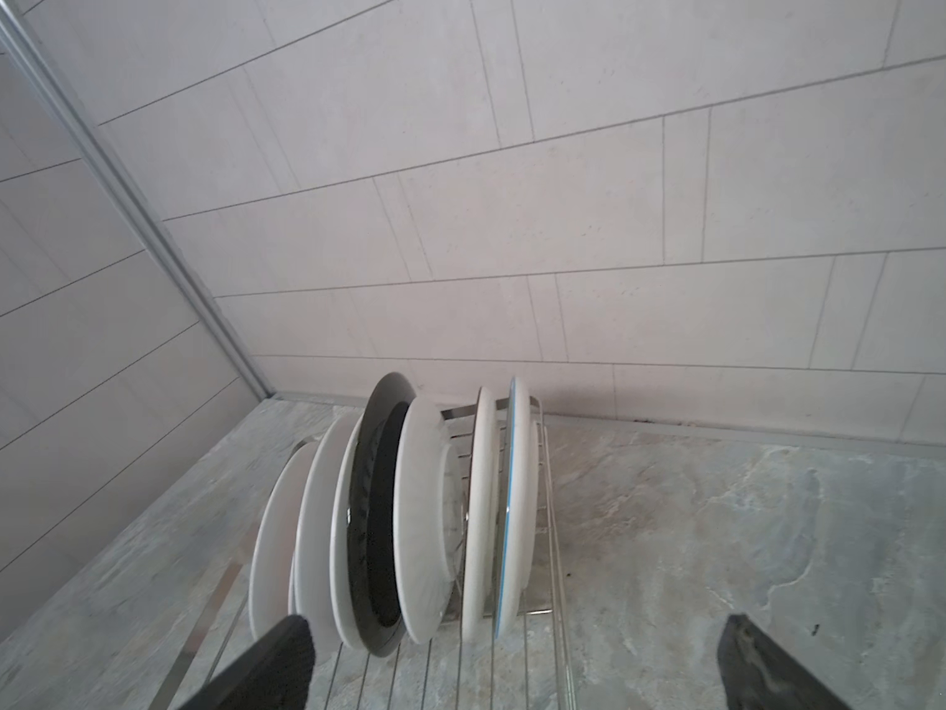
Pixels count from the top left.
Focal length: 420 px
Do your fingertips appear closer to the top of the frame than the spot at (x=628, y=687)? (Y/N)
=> Y.
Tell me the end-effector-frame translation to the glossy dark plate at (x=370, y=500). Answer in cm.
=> It's 9.5 centimeters to the left, 11.2 centimeters down and 18.4 centimeters forward.
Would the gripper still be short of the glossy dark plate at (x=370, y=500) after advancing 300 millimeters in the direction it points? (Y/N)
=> N
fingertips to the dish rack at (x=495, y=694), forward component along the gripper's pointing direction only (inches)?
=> Around 6.2 inches to go.
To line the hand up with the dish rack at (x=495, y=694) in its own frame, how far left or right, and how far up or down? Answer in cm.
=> The sideways and vertical offset from the gripper's axis to the dish rack at (x=495, y=694) is 0.4 centimeters to the left and 28.9 centimeters down.
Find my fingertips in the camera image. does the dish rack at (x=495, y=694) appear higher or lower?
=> The dish rack at (x=495, y=694) is lower in the camera image.
